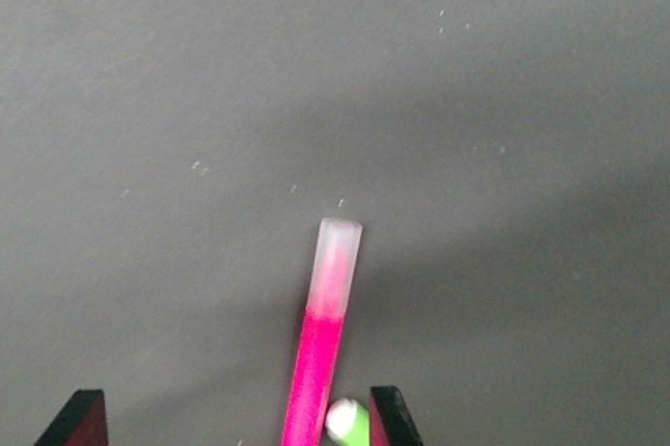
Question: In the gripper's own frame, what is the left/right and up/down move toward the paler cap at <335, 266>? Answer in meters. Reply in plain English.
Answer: 0.032 meters to the right and 0.035 meters up to line up with the paler cap at <335, 266>.

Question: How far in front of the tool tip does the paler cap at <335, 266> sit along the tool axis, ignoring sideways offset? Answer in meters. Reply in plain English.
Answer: 0.070 meters in the pointing direction.

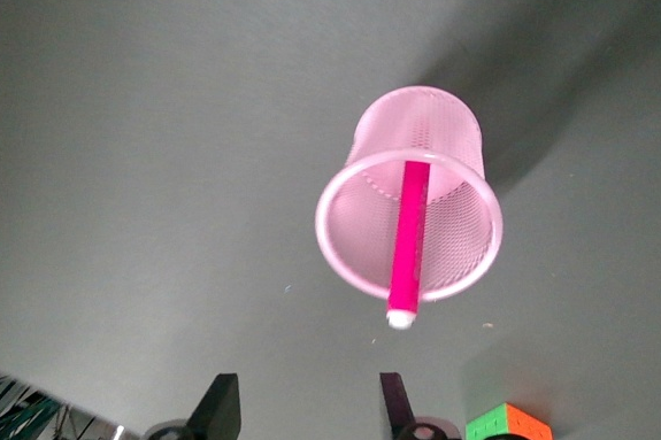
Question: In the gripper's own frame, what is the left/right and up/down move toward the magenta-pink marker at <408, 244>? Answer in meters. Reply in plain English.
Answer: 0.048 meters to the right and 0.058 meters up to line up with the magenta-pink marker at <408, 244>.

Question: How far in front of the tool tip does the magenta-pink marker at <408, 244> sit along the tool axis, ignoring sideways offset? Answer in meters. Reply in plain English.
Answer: 0.075 meters in the pointing direction.

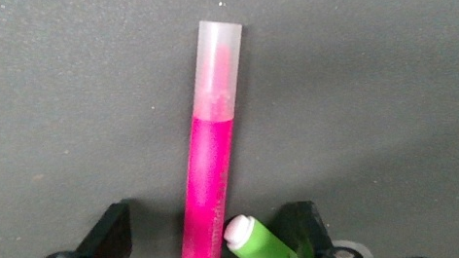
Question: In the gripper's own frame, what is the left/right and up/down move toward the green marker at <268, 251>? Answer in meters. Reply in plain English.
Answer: 0.023 meters to the right and 0.001 meters down to line up with the green marker at <268, 251>.

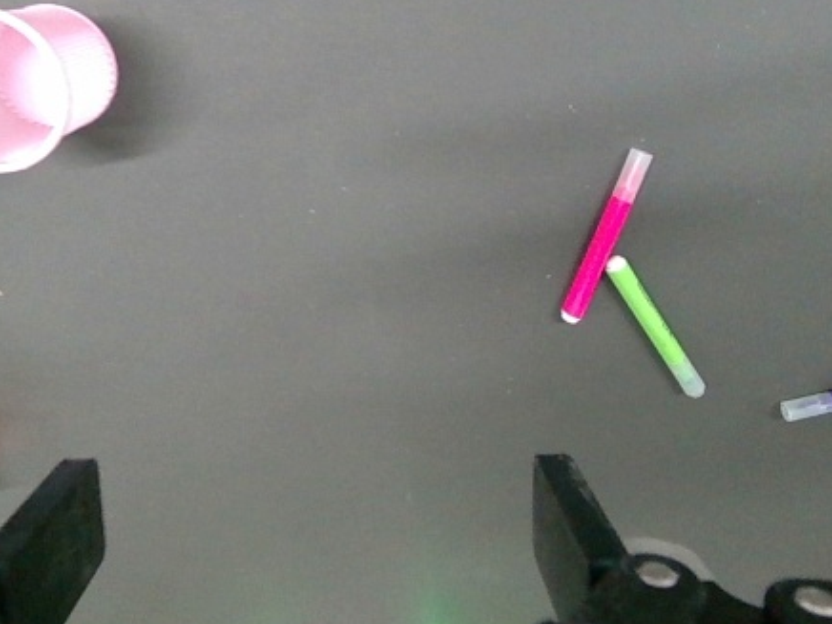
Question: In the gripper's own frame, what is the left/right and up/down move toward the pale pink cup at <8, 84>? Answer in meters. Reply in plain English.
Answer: 0.226 meters to the left and 0.126 meters up to line up with the pale pink cup at <8, 84>.

